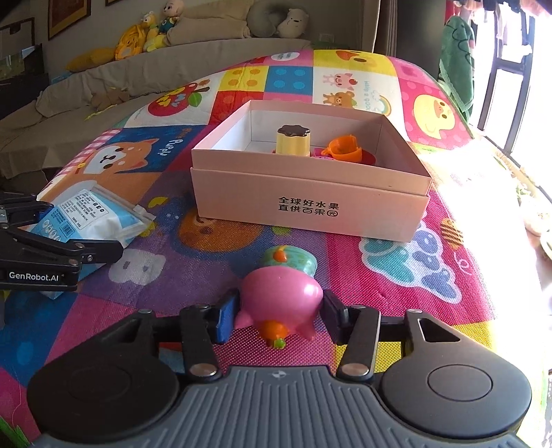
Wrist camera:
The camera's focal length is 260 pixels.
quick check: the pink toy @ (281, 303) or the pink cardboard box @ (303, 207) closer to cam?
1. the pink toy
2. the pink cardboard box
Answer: 1
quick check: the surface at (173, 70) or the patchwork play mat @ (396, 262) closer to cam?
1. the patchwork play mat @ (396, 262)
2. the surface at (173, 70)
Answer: 1
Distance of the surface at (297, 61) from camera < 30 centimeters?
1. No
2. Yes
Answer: 1
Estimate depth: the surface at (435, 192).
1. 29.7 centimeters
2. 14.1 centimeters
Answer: 1
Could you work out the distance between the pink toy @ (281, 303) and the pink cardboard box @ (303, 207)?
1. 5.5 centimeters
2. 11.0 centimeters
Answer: 2
